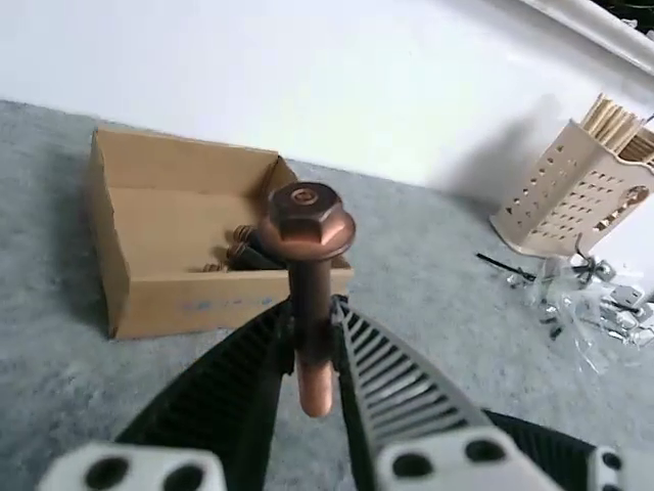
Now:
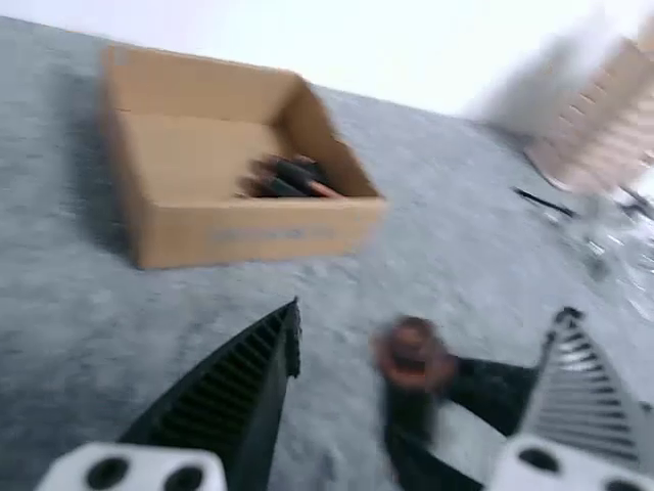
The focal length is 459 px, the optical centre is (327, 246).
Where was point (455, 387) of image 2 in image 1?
moved
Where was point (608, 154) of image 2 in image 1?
[565, 223]
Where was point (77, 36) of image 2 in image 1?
[67, 116]
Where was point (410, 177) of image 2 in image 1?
[378, 244]
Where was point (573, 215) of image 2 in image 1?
[531, 278]
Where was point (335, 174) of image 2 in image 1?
hidden
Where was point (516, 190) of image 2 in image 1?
[479, 255]
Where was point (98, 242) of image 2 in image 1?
[75, 313]
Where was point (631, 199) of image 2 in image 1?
[584, 263]
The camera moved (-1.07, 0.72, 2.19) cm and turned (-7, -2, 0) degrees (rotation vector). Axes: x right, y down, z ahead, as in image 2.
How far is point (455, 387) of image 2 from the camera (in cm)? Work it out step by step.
Match in image 1: it moved, so can't triangulate
Depth ≈ 13.5 cm
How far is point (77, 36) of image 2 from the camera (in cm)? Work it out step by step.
Match in image 1: (67, 116)
Lens distortion: small
Without the rotation = (67, 116) rotated by (7, 2, 0) degrees = (77, 56)
Shift in y = 56 − 36 = 20 px
Pixels from centre = 56 − 246 = -190 px
Depth = (focal length × move down − pixels from centre × move ahead) ÷ shift = (459 × 0.72 − (-190) × 2.19) ÷ 20 = (330.48 − (-416.1)) ÷ 20 = 746.58 ÷ 20 = 37.3 cm
